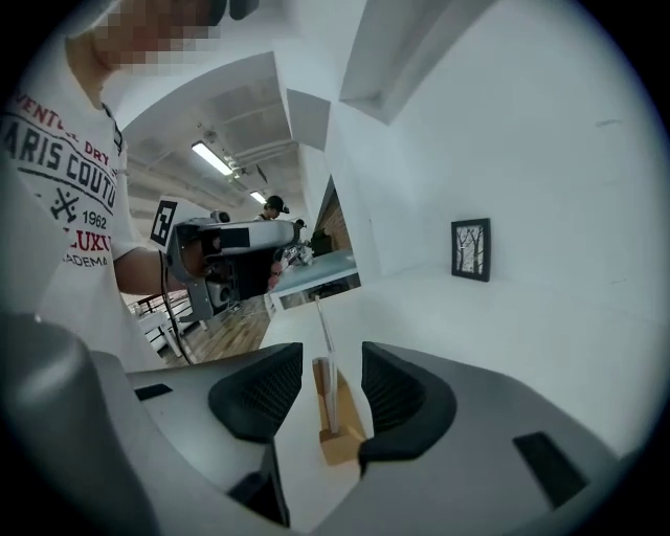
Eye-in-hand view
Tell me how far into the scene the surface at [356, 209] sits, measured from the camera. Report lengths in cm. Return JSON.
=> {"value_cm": 63.5}
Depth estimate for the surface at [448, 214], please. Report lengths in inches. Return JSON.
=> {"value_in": 15.5}
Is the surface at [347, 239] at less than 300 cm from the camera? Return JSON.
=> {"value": true}
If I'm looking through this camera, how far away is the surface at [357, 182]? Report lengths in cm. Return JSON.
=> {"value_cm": 52.3}
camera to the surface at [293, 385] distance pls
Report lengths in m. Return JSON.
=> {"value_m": 0.088}
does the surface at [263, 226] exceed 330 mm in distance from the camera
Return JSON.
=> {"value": false}
